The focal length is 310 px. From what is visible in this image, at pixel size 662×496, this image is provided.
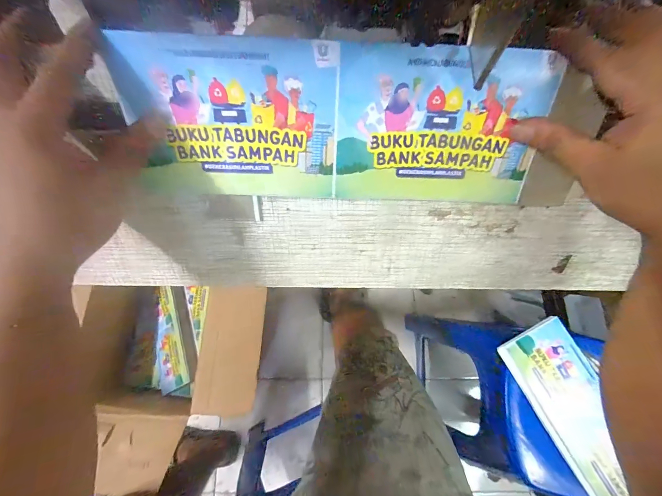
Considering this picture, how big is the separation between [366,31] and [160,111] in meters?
0.153

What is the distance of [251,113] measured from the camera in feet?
0.722

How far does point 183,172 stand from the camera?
0.243 metres

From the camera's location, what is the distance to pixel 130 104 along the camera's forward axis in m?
0.218

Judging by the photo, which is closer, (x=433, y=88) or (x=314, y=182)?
(x=433, y=88)

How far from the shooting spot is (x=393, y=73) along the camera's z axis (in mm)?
209

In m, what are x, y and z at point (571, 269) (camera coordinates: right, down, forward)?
(0.236, 0.021, 0.301)

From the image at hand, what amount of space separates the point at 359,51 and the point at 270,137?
0.084 m

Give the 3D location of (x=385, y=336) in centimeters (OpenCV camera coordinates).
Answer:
(9.1, 14.9, 51.4)

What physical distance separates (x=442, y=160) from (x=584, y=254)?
18.3 centimetres

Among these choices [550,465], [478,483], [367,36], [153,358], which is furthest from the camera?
[478,483]

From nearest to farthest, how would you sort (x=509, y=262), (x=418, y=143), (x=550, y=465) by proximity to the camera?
(x=418, y=143) → (x=509, y=262) → (x=550, y=465)

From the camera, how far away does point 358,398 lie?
1.491 feet

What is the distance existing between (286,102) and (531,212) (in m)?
0.224

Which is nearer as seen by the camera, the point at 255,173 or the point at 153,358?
the point at 255,173

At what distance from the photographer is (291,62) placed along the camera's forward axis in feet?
0.668

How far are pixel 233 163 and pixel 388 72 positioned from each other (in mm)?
131

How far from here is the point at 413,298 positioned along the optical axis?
1.016m

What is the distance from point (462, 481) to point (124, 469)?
60.3 centimetres

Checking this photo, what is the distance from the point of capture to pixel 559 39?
7.94 inches

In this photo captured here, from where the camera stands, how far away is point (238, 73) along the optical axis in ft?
0.674

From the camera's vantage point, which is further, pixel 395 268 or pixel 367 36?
pixel 395 268

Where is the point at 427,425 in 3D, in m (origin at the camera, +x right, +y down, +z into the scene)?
(0.130, 0.239, 0.413)
